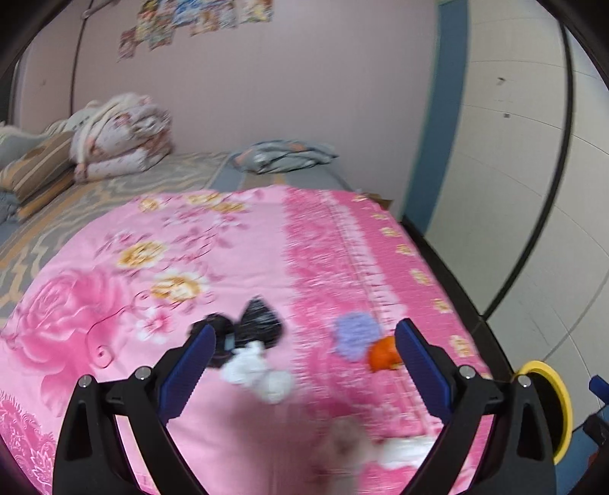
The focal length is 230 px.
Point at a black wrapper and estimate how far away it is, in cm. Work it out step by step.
Position in the image: (259, 324)
Endpoints: (237, 322), (283, 323)
Span in the image = √((283 − 237)² + (323 − 322)²) = 46 px
Actual span ≈ 5.9 cm
Distance from the camera = focal length × actual span ÷ span in the image = 230 × 5.9 ÷ 46 = 29.5 cm
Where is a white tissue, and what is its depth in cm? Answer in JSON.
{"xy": [253, 371], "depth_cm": 21.7}
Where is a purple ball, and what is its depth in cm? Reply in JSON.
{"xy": [356, 335], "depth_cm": 25.6}
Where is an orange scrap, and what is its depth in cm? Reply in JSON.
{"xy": [383, 356], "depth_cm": 24.8}
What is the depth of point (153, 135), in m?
1.039
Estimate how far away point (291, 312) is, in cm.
32.4
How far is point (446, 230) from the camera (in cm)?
121.5
